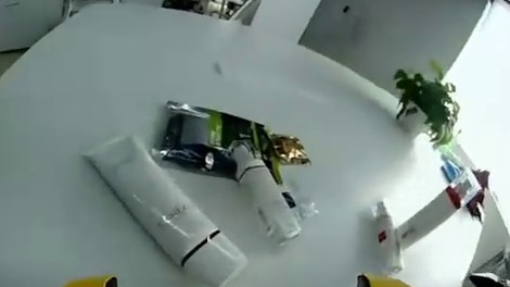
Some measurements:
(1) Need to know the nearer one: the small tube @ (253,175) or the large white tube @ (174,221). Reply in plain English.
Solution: Of the small tube @ (253,175) and the large white tube @ (174,221), the camera is closer to the large white tube.
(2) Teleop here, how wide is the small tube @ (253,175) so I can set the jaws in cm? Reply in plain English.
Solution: Edge to edge, the small tube @ (253,175) spans 3.0 centimetres.
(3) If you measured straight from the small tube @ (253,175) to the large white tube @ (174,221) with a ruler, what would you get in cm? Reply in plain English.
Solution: The segment joining the small tube @ (253,175) and the large white tube @ (174,221) has a length of 10.0 centimetres.
